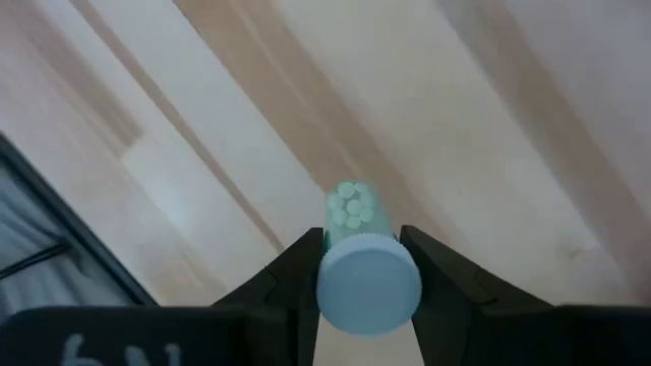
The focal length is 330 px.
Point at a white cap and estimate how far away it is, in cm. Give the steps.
Location: (368, 290)
Endpoints: (317, 284), (420, 284)
Span in the image = 420 − 317 = 103 px
Real span ≈ 2.4 cm
Depth = focal length × real span ÷ span in the image = 330 × 2.4 ÷ 103 = 7.7 cm
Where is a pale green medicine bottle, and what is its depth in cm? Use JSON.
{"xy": [353, 208], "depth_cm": 9.9}
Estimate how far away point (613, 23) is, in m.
0.118
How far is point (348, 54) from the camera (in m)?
0.141
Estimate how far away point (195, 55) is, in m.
0.155
